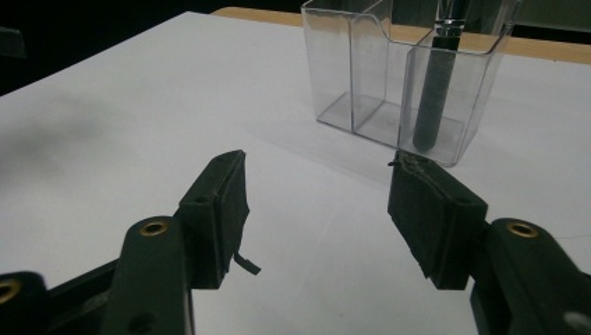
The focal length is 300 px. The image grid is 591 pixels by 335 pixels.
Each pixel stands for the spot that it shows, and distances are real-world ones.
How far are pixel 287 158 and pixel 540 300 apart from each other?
212 millimetres

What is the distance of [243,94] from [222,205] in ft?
0.930

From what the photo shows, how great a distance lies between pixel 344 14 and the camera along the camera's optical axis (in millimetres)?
194

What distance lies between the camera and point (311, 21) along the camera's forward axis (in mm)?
215

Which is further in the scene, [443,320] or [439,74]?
[439,74]

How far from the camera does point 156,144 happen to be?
11.64 inches

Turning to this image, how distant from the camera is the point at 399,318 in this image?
15.5 centimetres

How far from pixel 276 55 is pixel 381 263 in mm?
312

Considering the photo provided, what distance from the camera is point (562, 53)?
348mm

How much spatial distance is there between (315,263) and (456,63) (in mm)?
141

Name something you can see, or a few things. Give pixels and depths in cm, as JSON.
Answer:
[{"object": "brush handle", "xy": [434, 90], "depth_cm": 18.7}, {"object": "holder", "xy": [404, 77], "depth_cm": 19.4}]

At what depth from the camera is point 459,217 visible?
0.070 meters

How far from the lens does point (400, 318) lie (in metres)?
0.155

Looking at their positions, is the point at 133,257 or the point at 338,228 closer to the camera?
the point at 133,257

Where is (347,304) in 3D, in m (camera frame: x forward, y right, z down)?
(0.164, 0.029, 0.075)

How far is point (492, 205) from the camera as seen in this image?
193mm

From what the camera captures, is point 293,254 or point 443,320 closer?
point 443,320

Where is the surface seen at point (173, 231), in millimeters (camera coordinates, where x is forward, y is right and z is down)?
(68, -27, 14)
